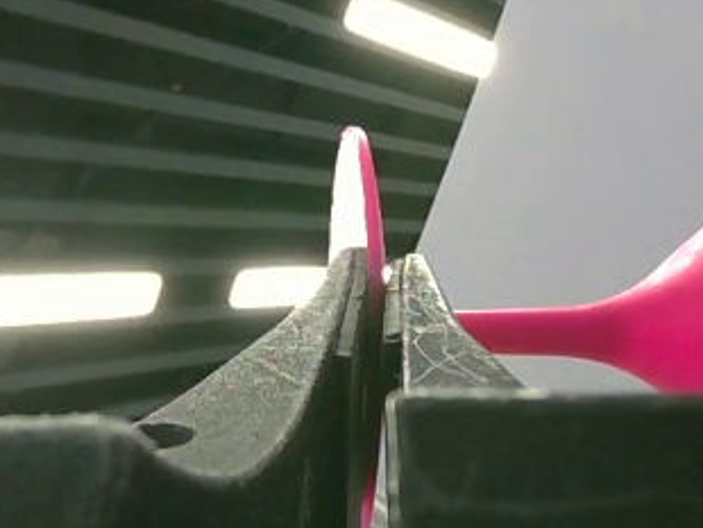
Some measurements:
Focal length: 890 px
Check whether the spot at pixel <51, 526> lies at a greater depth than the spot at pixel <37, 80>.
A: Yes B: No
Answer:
B
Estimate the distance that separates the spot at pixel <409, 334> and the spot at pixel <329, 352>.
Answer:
1.0 cm
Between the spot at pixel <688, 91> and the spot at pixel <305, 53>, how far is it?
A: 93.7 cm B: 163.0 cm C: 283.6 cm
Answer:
B
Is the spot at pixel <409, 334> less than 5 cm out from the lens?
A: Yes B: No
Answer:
B
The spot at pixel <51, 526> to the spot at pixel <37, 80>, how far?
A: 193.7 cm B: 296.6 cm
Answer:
A
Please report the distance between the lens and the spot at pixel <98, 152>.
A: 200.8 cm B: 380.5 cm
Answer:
A
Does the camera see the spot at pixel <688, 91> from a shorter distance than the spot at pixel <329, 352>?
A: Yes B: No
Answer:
B
